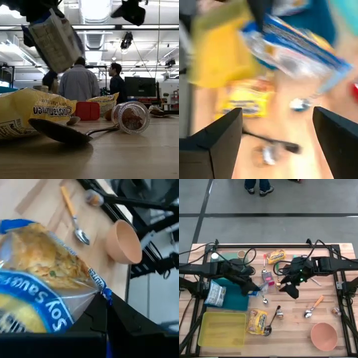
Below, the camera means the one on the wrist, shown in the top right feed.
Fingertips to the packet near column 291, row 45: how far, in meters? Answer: 0.102 meters
